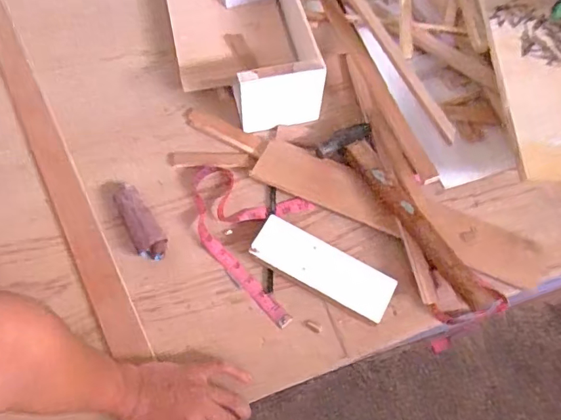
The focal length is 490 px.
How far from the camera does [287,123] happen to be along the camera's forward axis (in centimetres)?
75.5

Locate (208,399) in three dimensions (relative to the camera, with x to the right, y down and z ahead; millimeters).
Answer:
(-80, 211, 556)

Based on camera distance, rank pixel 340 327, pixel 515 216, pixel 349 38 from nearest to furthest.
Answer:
pixel 340 327, pixel 515 216, pixel 349 38

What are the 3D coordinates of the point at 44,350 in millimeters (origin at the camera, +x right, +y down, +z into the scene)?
(-170, 101, 361)

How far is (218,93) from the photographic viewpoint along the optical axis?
0.759 m

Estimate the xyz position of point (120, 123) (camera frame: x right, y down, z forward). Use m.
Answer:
(-0.255, -0.139, 0.780)

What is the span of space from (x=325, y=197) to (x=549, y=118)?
315 millimetres

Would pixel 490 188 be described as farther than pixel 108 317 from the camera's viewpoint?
Yes

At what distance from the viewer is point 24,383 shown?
35.2cm

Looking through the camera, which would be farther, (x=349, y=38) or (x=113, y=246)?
(x=349, y=38)

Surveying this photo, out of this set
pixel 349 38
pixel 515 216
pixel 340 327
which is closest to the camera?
pixel 340 327

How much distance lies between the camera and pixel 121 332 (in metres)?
0.618

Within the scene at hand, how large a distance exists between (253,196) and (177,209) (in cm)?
10.9

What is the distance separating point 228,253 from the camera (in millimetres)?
663

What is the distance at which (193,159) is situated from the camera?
2.380 feet

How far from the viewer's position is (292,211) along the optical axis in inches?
27.27

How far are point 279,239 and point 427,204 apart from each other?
220 mm

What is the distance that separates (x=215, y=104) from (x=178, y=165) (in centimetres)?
11.4

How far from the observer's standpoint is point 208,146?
0.732 metres

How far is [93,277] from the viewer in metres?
0.652

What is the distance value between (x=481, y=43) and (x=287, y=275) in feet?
1.468

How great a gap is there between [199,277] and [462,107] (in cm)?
46.4

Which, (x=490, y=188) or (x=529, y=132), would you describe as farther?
(x=490, y=188)
